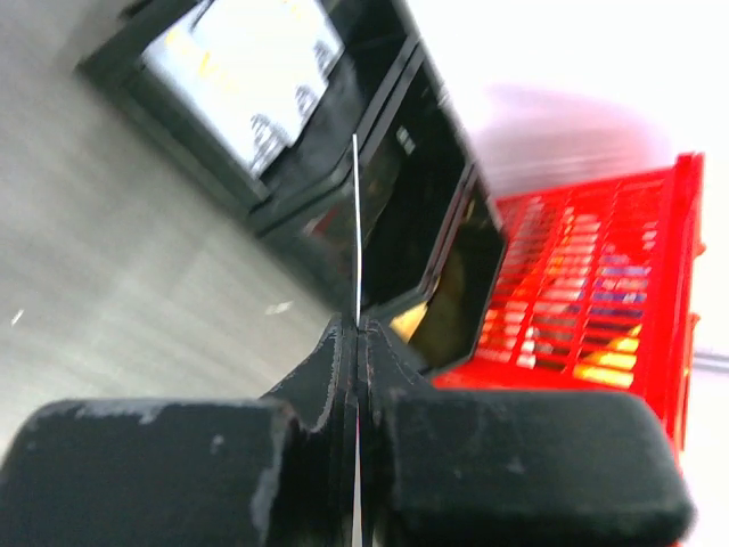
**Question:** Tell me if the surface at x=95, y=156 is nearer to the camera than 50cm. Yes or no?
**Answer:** Yes.

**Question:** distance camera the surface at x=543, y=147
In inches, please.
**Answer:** It's 22.6in away.

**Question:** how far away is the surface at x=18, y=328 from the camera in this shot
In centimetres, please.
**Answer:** Roughly 20.1cm.

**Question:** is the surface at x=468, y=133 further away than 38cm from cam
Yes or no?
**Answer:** Yes.

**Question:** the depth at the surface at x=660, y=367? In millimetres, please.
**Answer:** Approximately 328mm.

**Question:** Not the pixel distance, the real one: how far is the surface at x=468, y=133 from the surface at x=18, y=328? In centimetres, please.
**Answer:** It comes to 54.3cm.

